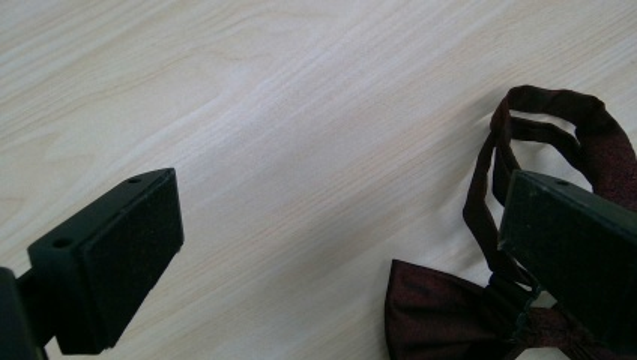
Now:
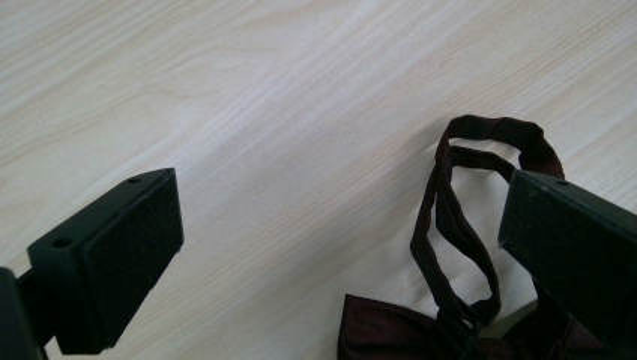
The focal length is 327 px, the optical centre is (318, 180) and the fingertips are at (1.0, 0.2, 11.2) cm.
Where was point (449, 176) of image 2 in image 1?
[509, 142]
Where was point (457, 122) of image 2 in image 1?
[514, 92]
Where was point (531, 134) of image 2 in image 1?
[589, 108]
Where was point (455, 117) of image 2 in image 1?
[513, 87]
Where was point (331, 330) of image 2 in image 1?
[378, 293]
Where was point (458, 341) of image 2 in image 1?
[515, 303]
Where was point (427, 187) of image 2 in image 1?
[478, 158]
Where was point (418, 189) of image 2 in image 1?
[469, 160]
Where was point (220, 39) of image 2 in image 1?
[272, 3]
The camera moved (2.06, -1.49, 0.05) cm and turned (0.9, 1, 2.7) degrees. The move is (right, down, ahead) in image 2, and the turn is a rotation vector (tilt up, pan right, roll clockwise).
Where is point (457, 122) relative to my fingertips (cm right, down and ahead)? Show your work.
Match in image 1: (514, 92)
Lens distortion: small
With the camera's turn undone = (514, 92) rotated by (-0.9, -1, -2.7) degrees = (501, 89)
Disparity in x = 501 - 457 = 44 px
Pixels from centre = 501 - 318 = 183 px
Depth = (focal length * move right - pixels from centre * move ahead) / disparity = (327 * 2.06 - 183 * 0.05) / 44 = (673.62 - 9.15) / 44 = 664.47 / 44 = 15.1 cm
Right of the camera = (x - centre x) * depth / focal length = (457 - 318) * 15.1 / 327 = 6.4 cm
Down from the camera = (y - centre y) * depth / focal length = (122 - 180) * 15.1 / 327 = -2.7 cm
From the fingertips = (right, down, depth) - fingertips = (6.4, -2.7, 15.1) - (1.0, 0.2, 11.2) = (5.4, -2.9, 3.9) cm
Between the fingers? no
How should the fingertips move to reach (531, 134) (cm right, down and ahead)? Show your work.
Match in image 1: (589, 108)
Lens distortion: small
With the camera's turn undone = (589, 108) rotated by (-0.9, -1, -2.7) degrees = (575, 102)
Disparity in x = 575 - 531 = 44 px
Pixels from centre = 575 - 318 = 257 px
Depth = (focal length * move right - pixels from centre * move ahead) / disparity = (327 * 2.06 - 257 * 0.05) / 44 = (673.62 - 12.85) / 44 = 660.77 / 44 = 15.0 cm
Right of the camera = (x - centre x) * depth / focal length = (531 - 318) * 15.0 / 327 = 9.8 cm
Down from the camera = (y - centre y) * depth / focal length = (134 - 180) * 15.0 / 327 = -2.1 cm
From the fingertips = (right, down, depth) - fingertips = (9.8, -2.1, 15.0) - (1.0, 0.2, 11.2) = (8.8, -2.3, 3.8) cm
Between the fingers? no
